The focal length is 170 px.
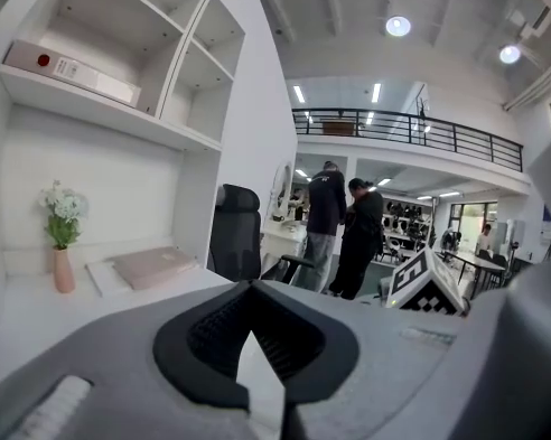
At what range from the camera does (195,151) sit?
2.162 feet

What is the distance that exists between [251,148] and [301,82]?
483.4 centimetres

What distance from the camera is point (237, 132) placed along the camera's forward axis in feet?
3.396

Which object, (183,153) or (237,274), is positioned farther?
(237,274)

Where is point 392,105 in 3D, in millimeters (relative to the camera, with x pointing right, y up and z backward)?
(3855, 3456, -4153)

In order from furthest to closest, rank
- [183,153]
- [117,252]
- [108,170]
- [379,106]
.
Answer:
1. [379,106]
2. [183,153]
3. [117,252]
4. [108,170]

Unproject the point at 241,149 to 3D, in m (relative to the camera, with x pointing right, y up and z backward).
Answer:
(-0.240, 0.505, -1.119)

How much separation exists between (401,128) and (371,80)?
5.541 feet

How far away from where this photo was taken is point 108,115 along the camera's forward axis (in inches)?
10.34

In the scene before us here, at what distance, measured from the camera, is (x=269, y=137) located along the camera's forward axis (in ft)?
4.978

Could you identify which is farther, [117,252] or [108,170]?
[117,252]

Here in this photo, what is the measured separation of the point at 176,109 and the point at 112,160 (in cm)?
36.3

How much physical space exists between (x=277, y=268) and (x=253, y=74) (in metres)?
2.388

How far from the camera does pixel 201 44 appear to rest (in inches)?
20.99

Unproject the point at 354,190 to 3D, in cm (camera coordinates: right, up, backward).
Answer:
(97.1, 33.7, -197.9)

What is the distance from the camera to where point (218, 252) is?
0.930m

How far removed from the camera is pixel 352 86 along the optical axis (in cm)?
397.4

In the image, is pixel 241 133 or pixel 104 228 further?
pixel 241 133

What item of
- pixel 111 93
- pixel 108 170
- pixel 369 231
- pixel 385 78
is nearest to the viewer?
pixel 111 93

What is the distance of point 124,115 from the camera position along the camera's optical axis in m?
0.274

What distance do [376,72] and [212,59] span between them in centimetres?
526.0

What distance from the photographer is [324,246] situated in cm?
164.6

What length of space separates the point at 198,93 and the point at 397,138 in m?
4.783
